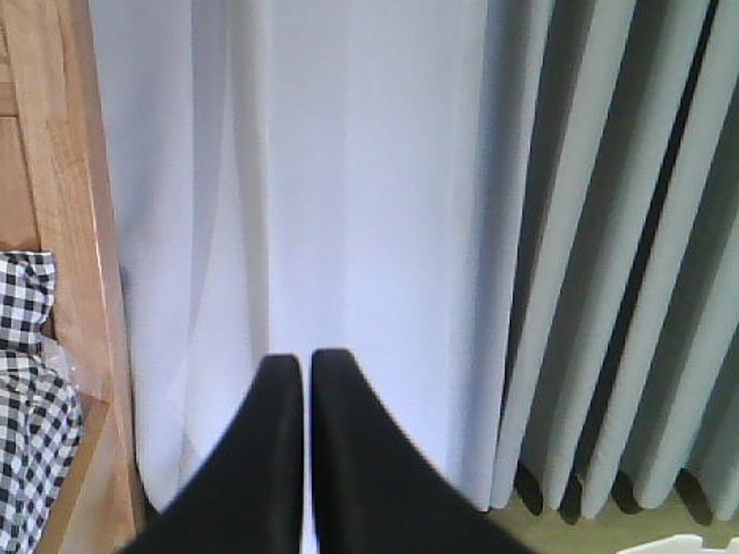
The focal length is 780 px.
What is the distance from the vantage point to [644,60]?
946 mm

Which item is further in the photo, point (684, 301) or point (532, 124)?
point (684, 301)

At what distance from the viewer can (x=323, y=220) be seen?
0.87m

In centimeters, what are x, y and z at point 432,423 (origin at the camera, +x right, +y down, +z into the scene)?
(7.6, 17.9, 99.8)

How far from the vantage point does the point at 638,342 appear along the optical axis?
1113 mm

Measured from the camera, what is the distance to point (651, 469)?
128.2cm

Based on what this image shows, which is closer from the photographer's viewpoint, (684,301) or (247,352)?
(247,352)

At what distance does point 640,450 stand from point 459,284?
546mm

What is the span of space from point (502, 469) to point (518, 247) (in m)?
0.39

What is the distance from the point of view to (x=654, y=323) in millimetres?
1100

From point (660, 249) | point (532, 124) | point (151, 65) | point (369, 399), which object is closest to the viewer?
point (369, 399)

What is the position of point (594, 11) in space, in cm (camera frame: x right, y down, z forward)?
(24.7, -29.3, 87.1)

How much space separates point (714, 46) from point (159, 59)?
0.61m

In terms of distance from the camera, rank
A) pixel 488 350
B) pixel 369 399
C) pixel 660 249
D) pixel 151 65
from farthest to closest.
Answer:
pixel 488 350
pixel 660 249
pixel 151 65
pixel 369 399

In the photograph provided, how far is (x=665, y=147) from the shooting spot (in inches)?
38.09

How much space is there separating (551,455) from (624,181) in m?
0.46

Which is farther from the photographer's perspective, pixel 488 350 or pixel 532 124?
pixel 488 350

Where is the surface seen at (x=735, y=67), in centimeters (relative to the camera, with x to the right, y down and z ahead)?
(41.1, -23.9, 91.5)

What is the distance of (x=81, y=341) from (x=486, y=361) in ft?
1.81

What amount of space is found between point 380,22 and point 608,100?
313 mm

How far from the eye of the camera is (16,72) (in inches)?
26.73

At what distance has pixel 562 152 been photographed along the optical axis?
0.96 meters

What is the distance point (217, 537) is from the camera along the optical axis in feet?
0.24
